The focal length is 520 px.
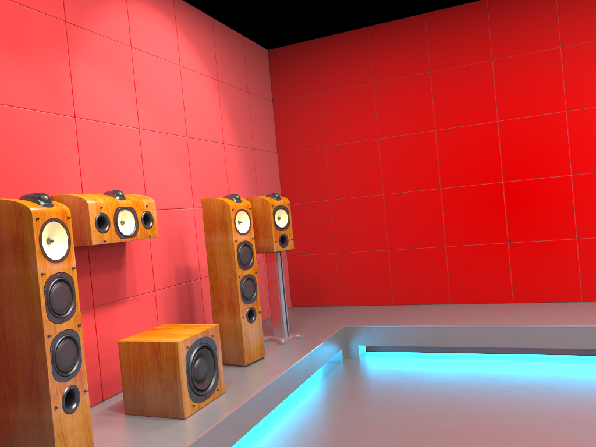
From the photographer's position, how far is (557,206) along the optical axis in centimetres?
408

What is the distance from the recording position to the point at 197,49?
3828 mm

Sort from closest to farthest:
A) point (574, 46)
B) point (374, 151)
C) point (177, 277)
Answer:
point (177, 277) < point (574, 46) < point (374, 151)

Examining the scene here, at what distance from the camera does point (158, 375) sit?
2.41m

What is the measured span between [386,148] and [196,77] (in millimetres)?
1771

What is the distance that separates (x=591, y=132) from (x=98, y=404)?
390cm

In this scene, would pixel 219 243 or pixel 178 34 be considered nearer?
pixel 219 243

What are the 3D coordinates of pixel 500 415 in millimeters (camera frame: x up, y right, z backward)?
(-998, 1056, -2687)

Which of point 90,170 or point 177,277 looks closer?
point 90,170

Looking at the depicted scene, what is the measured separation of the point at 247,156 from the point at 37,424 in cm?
298

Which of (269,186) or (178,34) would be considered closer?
(178,34)

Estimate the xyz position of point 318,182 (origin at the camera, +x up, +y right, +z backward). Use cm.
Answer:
(39, 19, -485)

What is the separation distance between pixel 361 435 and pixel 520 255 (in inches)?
91.8

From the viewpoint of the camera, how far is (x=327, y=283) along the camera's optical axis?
4869 millimetres

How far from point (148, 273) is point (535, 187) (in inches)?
120

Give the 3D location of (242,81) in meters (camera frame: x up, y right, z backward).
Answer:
(1.22, -0.48, -4.46)

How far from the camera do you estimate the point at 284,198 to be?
3734 millimetres

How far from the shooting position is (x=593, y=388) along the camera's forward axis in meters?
2.93

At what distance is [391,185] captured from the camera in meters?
4.59

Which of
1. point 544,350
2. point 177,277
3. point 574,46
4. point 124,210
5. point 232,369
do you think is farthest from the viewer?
point 574,46

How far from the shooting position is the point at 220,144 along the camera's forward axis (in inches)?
159

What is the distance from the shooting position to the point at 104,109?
2900 mm

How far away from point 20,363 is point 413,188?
3455 mm
